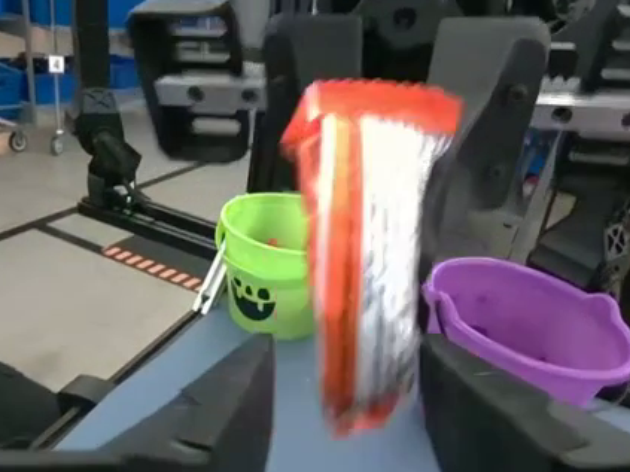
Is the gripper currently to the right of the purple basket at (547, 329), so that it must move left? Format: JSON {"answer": false}
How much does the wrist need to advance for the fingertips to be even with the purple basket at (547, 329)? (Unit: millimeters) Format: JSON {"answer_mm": 303}
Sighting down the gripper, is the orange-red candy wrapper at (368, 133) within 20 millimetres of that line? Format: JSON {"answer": false}
